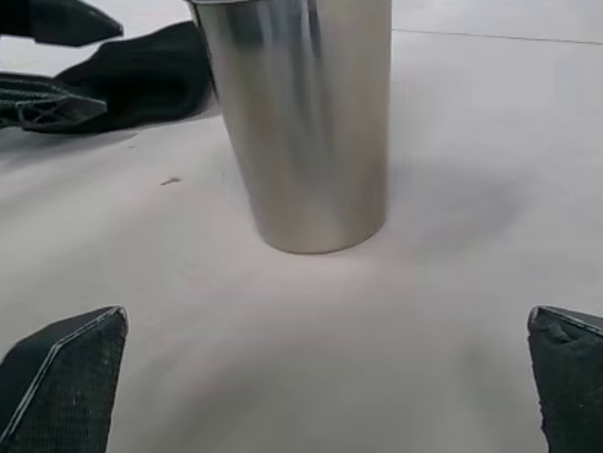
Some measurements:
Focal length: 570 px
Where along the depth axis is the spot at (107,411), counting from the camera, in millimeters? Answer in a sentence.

It's roughly 85 mm from the lens.

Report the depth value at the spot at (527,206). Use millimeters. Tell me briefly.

184 mm, roughly.

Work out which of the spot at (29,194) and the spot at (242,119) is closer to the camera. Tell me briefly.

Looks like the spot at (242,119).

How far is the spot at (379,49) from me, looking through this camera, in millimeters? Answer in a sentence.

It's about 166 mm away.

